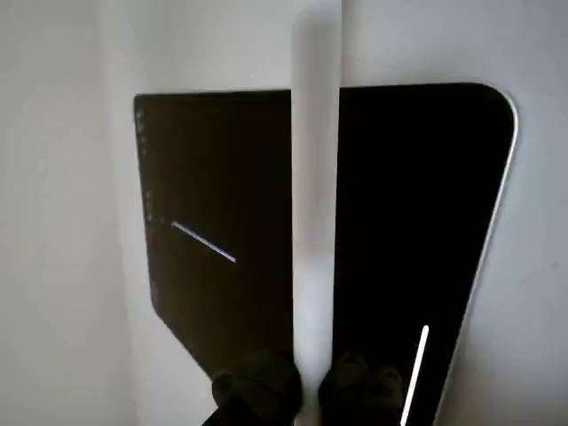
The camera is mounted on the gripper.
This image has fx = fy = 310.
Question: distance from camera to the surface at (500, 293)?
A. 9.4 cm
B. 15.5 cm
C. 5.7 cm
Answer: A.

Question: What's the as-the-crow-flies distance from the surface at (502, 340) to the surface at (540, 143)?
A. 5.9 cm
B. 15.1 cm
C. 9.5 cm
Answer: A.

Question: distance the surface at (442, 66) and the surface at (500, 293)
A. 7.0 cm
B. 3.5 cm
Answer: A.

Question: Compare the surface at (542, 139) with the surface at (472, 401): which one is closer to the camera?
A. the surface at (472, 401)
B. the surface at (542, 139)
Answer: B.

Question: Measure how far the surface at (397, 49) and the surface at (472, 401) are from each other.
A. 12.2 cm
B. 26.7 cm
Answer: A.

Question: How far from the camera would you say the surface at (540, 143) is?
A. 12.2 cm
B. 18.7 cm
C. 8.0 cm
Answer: C.

